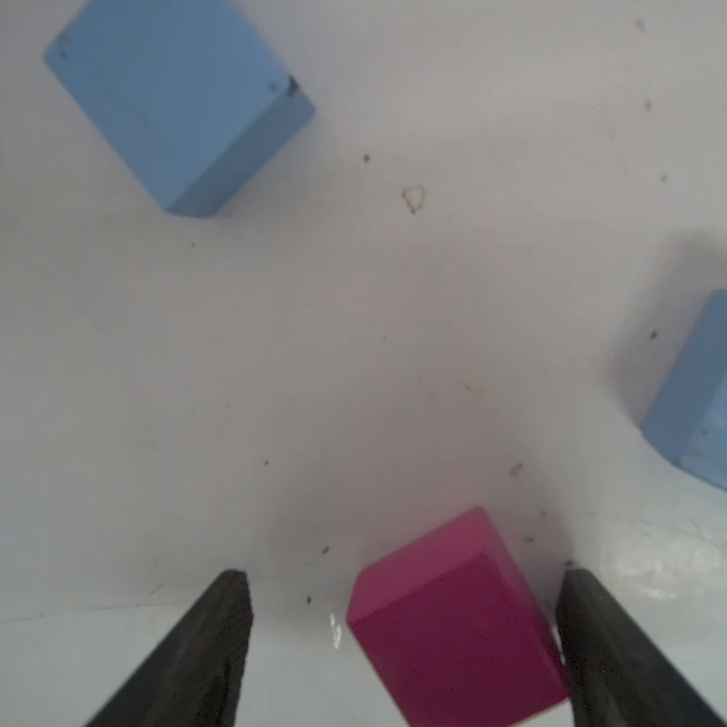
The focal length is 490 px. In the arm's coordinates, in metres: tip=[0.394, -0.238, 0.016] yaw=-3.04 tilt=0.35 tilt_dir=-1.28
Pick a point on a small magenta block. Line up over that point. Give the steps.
Small magenta block: at (451, 634)
Where the gripper would land: (408, 600)
Offset right in the picture ~ 0.008 m
Offset up in the picture ~ 0.002 m
Picture right, in the arm's axes = (cos(yaw), sin(yaw)) = (cos(-3.04), sin(-3.04)) = (-0.995, -0.101)
Picture up, in the arm's axes = (-sin(yaw), cos(yaw)) = (0.101, -0.995)
Move = offset right * picture right + offset up * picture up = 0.008 * (-0.995, -0.101) + 0.002 * (0.101, -0.995) = (-0.008, -0.003) m
Goal = tip + move = (0.394, -0.238) + (-0.008, -0.003) = (0.386, -0.241) m
Distance to move = sqrt((-0.008)**2 + (-0.003)**2) = 0.009 m
Lined up to begin with (within 0.02 m)? 0.009 < 0.02, so yes
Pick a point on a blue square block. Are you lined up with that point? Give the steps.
Blue square block: at (178, 69)
Where the gripper would land: (408, 600)
Offset right in the picture ~ -0.034 m
Offset up in the picture ~ 0.089 m
Picture right, in the arm's axes = (cos(yaw), sin(yaw)) = (cos(-3.04), sin(-3.04)) = (-0.995, -0.101)
Picture up, in the arm's axes = (-sin(yaw), cos(yaw)) = (0.101, -0.995)
Move = offset right * picture right + offset up * picture up = -0.034 * (-0.995, -0.101) + 0.089 * (0.101, -0.995) = (0.043, -0.085) m
Goal = tip + move = (0.394, -0.238) + (0.043, -0.085) = (0.437, -0.323) m
Distance to move = sqrt(0.043**2 + (-0.085)**2) = 0.095 m
Lined up (within 0.02 m)? 0.095 >= 0.02, so no
